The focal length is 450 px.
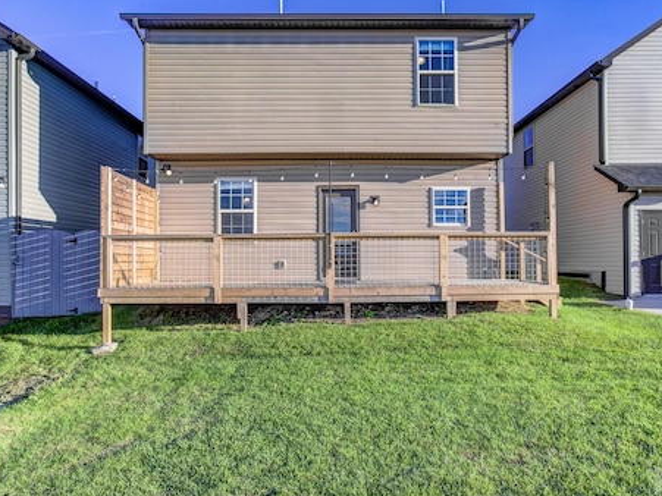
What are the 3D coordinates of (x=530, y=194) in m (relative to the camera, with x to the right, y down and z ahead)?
(6.77, -1.82, 15.16)

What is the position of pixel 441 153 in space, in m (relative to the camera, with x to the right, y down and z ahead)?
(2.23, -1.92, 9.08)

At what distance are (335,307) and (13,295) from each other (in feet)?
20.7

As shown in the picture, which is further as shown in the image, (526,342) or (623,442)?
(526,342)

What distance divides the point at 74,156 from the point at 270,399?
9.03 meters

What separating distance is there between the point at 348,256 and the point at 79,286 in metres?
5.49

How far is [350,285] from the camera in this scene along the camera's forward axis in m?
7.40

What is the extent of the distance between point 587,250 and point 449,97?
6358 mm

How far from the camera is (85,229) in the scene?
11.4 meters

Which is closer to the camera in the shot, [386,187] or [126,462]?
[126,462]

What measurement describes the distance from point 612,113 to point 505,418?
394 inches

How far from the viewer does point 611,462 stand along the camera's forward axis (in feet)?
11.0

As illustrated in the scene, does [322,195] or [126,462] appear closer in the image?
[126,462]

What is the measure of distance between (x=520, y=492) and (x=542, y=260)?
571 centimetres

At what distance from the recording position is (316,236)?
283 inches

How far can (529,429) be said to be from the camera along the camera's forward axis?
390 centimetres

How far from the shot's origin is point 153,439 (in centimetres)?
402

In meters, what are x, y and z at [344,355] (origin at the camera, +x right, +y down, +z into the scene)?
(0.18, 1.44, 6.01)

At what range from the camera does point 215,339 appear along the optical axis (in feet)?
22.4

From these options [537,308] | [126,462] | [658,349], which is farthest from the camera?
[537,308]

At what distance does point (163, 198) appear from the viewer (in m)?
9.52

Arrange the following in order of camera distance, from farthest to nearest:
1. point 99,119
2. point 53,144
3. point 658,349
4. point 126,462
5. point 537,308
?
point 99,119 > point 53,144 > point 537,308 > point 658,349 > point 126,462

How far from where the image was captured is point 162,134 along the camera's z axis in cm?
904
